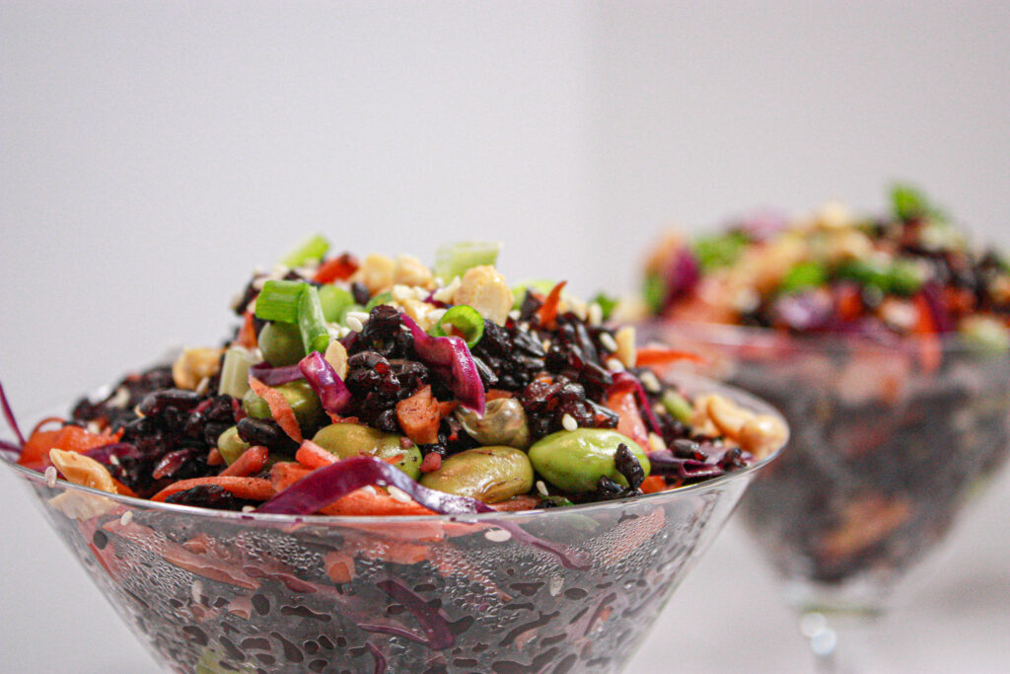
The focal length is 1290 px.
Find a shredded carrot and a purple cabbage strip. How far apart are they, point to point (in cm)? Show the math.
Shredded carrot: at (225, 483), depth ≈ 17.9 cm
Purple cabbage strip: at (387, 477), depth ≈ 16.8 cm
Difference across the image ≈ 2.4 cm
Depth difference = 17.9 - 16.8 = 1.1 cm
Straight-line distance = sqrt(difference across the image^2 + depth difference^2) = sqrt(2.4^2 + 1.1^2) = 2.6 cm
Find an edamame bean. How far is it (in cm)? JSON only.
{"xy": [582, 458], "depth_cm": 18.2}
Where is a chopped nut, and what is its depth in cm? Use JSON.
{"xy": [82, 470], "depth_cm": 18.5}
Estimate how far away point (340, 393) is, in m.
0.185
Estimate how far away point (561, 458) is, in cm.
18.3
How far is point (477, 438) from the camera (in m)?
0.188
